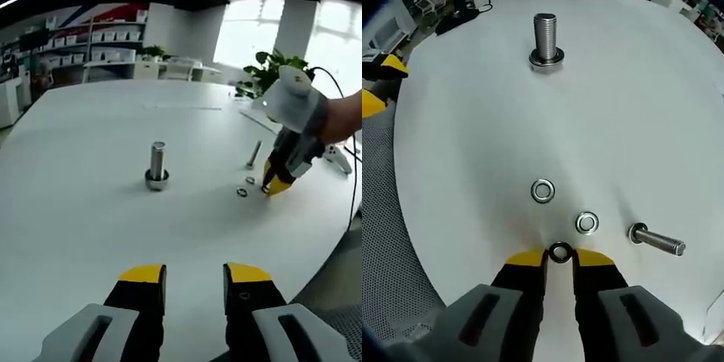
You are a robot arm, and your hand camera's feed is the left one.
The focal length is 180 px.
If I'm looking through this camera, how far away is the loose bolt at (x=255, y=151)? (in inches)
approximately 13.2in
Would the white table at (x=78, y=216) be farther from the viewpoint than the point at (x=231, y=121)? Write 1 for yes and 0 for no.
0
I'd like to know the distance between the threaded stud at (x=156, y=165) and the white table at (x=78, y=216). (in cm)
approximately 12.7cm
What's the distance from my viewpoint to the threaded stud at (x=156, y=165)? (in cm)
approximately 25.0cm
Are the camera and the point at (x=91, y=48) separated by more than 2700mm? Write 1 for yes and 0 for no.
1
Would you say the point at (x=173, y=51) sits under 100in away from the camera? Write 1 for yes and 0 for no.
0
